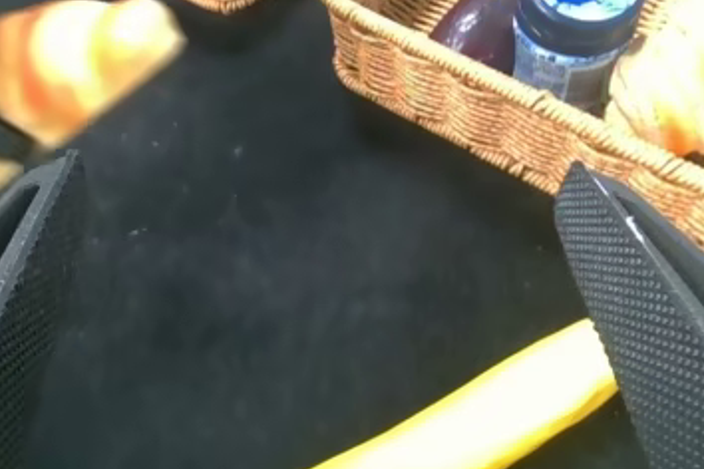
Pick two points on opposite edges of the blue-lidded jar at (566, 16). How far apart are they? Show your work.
Real size ≈ 4.6 cm
Edge pixels: (520, 4), (631, 35)
Apparent size = √((631 - 520)² + (35 - 4)²) = 115 px
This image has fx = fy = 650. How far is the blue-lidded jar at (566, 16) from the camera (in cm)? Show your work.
Depth = focal length × real size / apparent size = 650 × 4.6 / 115 = 26.0 cm
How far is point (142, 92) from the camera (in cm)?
41.3
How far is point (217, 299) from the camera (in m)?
0.341
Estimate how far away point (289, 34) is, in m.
0.406
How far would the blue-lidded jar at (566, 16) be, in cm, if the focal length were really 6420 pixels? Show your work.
Depth = focal length × real size / apparent size = 6420 × 4.6 / 115 = 256.8 cm
